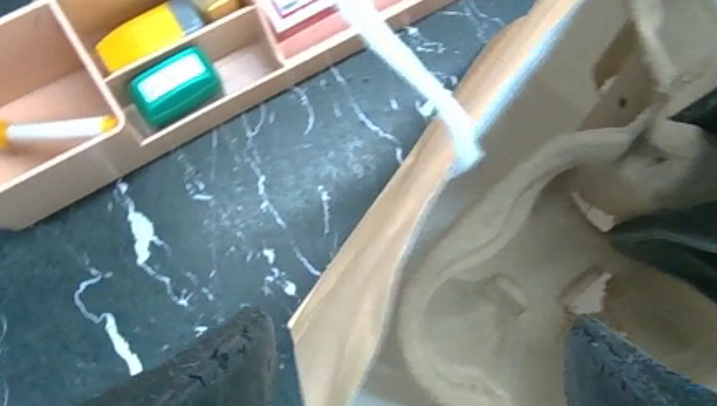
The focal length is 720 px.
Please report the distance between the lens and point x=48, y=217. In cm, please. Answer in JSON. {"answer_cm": 39.6}
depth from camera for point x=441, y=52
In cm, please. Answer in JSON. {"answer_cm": 42.9}
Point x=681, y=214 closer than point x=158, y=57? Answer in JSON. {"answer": true}
